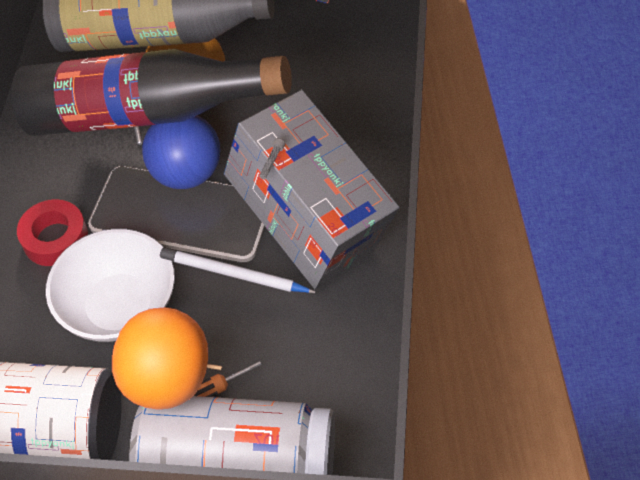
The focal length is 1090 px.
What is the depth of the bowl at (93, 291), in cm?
87.7
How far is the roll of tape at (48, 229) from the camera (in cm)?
92.5
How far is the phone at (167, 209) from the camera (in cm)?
98.0
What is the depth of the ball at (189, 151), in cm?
92.0
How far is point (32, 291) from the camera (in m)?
0.917
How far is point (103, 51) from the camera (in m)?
1.068
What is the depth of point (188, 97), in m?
0.876
